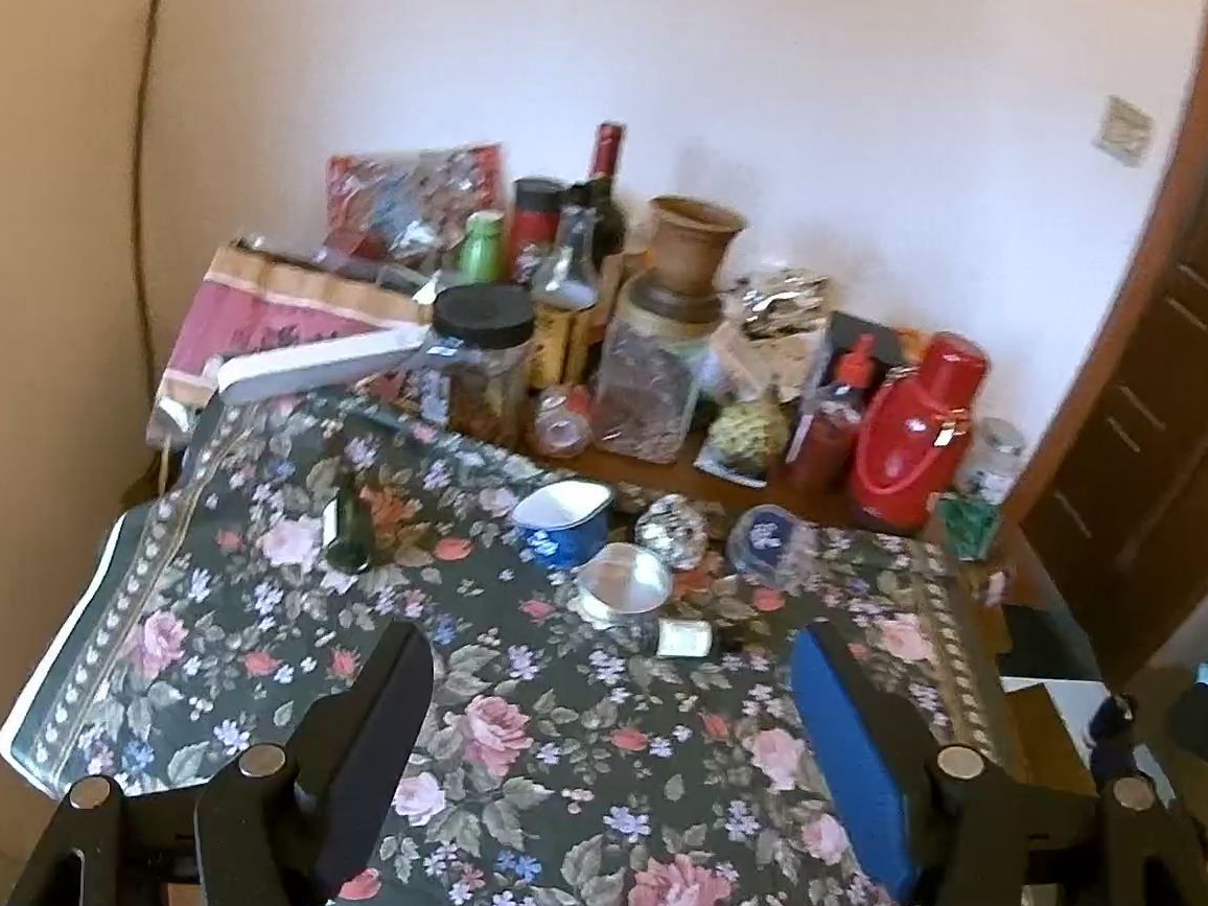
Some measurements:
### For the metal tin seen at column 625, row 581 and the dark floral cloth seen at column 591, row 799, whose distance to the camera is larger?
the metal tin

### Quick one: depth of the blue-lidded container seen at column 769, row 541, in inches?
about 21.4 in

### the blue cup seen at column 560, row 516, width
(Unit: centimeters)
about 7.5 cm

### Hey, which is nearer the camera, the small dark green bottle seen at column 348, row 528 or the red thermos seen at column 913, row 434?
the small dark green bottle

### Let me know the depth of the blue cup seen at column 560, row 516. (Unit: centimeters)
about 47.9 cm

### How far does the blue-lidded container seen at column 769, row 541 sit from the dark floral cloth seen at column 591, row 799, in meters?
about 0.275 m

